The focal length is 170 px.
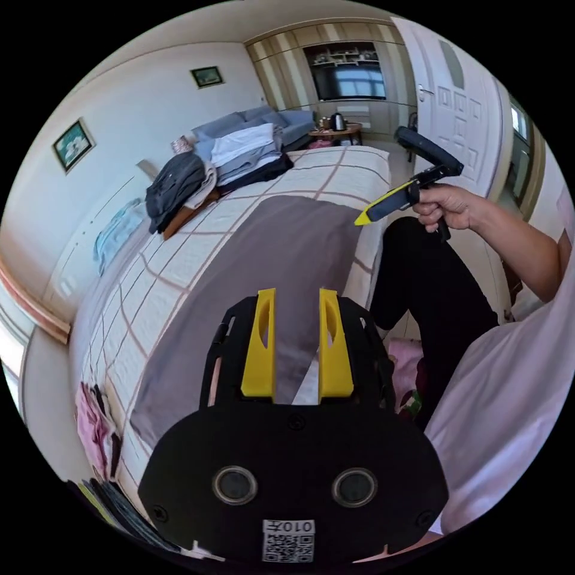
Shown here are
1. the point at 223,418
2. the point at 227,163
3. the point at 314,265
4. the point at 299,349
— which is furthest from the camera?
the point at 227,163

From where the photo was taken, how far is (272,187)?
0.523m

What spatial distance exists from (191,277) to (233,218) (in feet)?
0.749

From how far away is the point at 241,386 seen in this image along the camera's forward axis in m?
0.063

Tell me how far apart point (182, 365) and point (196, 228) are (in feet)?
1.626

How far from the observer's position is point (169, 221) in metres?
0.564

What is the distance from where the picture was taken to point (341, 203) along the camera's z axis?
1.249 feet

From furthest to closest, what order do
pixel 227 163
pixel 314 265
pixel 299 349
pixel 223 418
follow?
1. pixel 227 163
2. pixel 314 265
3. pixel 299 349
4. pixel 223 418

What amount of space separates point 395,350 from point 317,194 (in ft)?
1.750

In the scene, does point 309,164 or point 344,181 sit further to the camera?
point 309,164

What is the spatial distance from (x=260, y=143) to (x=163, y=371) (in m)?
0.790

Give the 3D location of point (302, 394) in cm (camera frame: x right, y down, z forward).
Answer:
(2.0, 15.4, 23.0)

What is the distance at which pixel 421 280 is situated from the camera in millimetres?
309

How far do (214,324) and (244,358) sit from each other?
25.3cm

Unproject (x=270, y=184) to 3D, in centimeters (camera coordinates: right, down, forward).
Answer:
(-7.1, -40.2, 54.4)

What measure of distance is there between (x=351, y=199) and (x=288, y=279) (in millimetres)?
289

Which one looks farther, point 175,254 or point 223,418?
point 175,254

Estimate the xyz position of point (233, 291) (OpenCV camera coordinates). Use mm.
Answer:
(-110, -3, 320)

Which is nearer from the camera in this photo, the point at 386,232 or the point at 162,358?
the point at 162,358

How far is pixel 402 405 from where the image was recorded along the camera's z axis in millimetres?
319

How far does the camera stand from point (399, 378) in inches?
15.54

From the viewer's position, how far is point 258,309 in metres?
0.102

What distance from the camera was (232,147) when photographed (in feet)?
1.728
